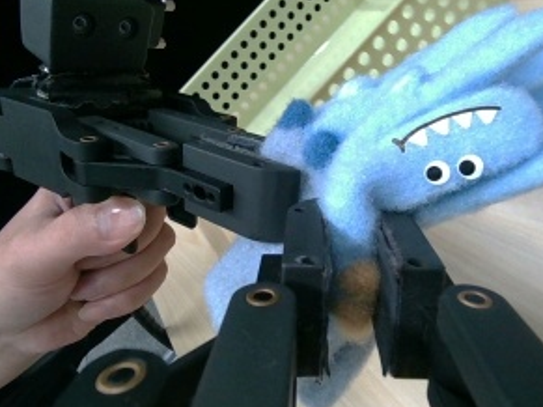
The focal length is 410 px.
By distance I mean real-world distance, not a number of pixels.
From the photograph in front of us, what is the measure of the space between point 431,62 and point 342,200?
3.8cm

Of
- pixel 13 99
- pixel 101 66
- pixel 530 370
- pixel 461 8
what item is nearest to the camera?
pixel 530 370

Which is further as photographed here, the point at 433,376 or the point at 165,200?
the point at 165,200

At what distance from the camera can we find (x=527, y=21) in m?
0.081

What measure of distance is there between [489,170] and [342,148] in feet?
0.104

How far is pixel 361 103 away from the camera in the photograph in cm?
9.4

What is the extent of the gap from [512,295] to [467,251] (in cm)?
3.6

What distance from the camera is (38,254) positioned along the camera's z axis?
0.164m

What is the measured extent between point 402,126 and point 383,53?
215mm

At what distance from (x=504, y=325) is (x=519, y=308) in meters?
0.168

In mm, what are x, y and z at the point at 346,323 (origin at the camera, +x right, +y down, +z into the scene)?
(16, 26, 86)

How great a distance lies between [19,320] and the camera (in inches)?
7.30

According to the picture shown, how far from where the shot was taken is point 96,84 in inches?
6.93

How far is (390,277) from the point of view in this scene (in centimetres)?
7.4

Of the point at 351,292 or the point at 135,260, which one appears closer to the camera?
the point at 351,292

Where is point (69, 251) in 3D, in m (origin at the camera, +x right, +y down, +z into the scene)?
(-0.076, 0.018, 0.160)

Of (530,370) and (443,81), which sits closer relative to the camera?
(530,370)

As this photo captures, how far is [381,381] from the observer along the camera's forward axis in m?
0.217

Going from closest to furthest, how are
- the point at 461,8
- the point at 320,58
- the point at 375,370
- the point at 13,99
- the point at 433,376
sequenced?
the point at 433,376 < the point at 13,99 < the point at 375,370 < the point at 461,8 < the point at 320,58

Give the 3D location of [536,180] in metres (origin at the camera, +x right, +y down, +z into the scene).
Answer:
(0.053, -0.005, 0.077)

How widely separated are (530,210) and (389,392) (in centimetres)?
12.7

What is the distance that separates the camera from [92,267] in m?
0.188

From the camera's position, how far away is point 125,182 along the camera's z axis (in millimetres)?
135
